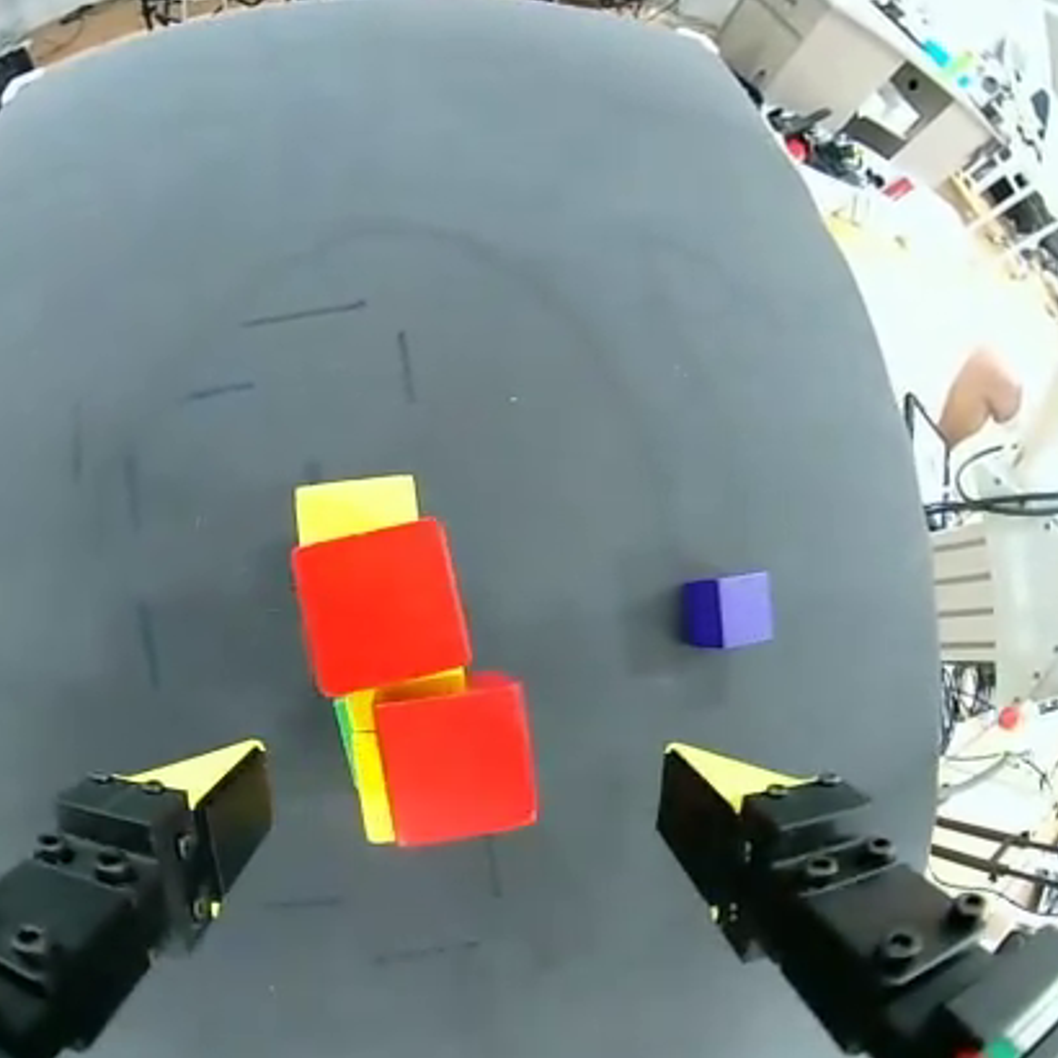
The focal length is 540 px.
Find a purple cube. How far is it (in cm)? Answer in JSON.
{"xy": [726, 607], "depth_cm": 21.0}
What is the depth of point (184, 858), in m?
0.07
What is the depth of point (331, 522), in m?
0.13
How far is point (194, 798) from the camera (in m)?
0.07
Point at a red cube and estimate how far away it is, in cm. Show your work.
Location: (380, 612)
Edges: (302, 625), (458, 589)
Size in the image = √((458 - 302)² + (625 - 589)²) = 160 px
Physical size ≈ 3.1 cm
Distance = focal length · physical size / size in the image = 540 · 3.1 / 160 = 10.5 cm
